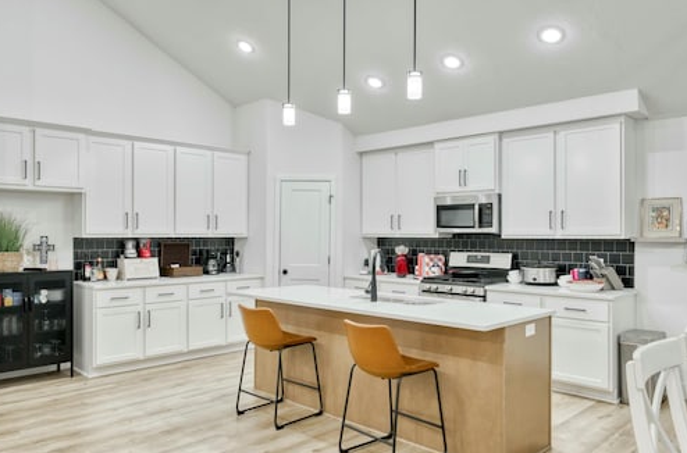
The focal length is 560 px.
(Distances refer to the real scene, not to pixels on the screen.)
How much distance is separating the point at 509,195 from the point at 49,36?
4.84 m

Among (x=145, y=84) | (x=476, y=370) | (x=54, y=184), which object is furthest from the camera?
(x=145, y=84)

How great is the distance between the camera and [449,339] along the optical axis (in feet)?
11.3

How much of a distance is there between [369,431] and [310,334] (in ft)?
2.91

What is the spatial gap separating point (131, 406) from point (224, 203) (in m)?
2.73

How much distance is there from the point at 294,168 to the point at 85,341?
9.70 feet

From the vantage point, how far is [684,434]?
1.76m

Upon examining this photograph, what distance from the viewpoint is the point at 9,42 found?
5.29m

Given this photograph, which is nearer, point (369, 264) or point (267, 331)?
point (267, 331)

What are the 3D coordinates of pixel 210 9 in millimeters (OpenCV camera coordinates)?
(-1282, -2097, 5395)

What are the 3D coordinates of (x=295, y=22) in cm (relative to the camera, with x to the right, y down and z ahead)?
(-45, -190, 523)

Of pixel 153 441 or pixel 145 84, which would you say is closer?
pixel 153 441

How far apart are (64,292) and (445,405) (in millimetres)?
3790

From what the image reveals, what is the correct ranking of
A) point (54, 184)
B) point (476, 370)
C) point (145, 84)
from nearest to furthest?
point (476, 370) < point (54, 184) < point (145, 84)

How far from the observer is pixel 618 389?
4.59 metres

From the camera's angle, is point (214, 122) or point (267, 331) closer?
point (267, 331)

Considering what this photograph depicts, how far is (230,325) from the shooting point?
625 cm

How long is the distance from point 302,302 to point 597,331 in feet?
8.22

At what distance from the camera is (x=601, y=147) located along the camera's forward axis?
4.93 meters

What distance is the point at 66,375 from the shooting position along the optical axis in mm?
5357

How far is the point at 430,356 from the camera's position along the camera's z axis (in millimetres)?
3560

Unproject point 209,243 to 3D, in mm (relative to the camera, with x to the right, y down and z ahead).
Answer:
(-1624, 212, 6720)

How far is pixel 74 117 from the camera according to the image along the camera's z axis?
567cm
